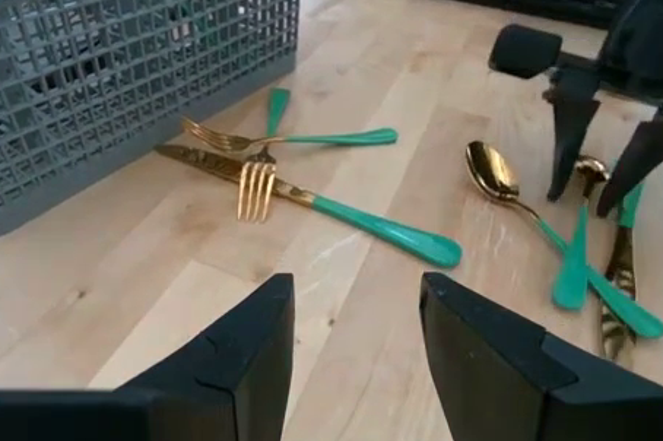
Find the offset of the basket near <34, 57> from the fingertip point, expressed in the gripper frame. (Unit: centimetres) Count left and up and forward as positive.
16.3, 5.1, 17.6

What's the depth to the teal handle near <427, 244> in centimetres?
28.8

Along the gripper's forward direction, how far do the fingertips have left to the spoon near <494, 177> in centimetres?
22.4

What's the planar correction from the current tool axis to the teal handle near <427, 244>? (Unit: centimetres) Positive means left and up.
-5.9, -5.8

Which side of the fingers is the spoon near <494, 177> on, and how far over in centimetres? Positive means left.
-11.6

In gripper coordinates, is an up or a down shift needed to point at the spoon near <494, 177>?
down

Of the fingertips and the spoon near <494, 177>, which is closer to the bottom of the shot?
the fingertips

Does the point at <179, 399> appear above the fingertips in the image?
no

